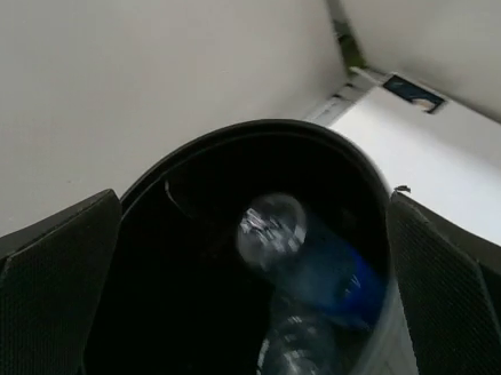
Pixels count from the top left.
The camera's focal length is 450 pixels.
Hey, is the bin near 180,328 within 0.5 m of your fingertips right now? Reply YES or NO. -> YES
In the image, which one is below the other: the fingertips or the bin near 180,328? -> The bin near 180,328 appears below the fingertips in the image.
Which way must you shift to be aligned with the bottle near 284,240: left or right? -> Right, judging by the image.
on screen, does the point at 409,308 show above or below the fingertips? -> In the shot, the point at 409,308 is below the fingertips.
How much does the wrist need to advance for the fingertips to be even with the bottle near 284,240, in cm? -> About 9.6 cm along the axis.
